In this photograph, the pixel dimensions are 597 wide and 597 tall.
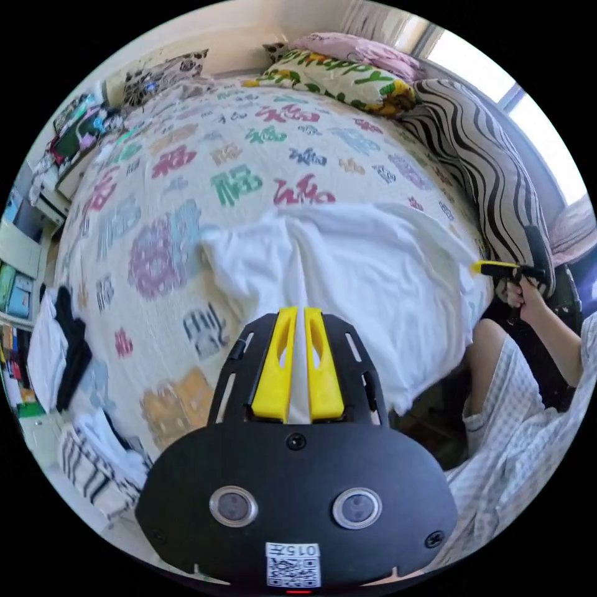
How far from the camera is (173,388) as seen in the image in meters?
0.23

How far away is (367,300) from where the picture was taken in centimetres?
29.5

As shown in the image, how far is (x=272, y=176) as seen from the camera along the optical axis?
316 mm

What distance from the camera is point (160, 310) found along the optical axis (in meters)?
0.24

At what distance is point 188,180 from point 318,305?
0.42 metres

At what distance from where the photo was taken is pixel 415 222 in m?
0.34

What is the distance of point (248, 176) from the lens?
311 millimetres

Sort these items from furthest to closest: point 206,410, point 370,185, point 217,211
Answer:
1. point 370,185
2. point 217,211
3. point 206,410

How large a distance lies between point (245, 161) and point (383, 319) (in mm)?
466

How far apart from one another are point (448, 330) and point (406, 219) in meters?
0.28

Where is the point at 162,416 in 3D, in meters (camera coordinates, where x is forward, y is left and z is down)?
(0.212, 0.246, 0.199)

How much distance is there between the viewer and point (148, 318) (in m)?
0.24

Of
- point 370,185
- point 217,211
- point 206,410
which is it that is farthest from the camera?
point 370,185

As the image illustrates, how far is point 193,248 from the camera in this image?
0.874 feet

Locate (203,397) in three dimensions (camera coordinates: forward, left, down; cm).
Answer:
(23.2, 15.8, 14.8)

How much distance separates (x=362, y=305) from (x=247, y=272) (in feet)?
0.65

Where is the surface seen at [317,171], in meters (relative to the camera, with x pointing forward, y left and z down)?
(0.334, -0.039, -0.309)

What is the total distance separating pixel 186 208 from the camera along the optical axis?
28.1 cm

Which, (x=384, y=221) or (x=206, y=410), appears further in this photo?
(x=384, y=221)

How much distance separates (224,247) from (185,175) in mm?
284

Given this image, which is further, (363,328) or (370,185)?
(370,185)

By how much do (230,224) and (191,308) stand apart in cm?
16.4

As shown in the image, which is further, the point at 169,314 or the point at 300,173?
the point at 300,173
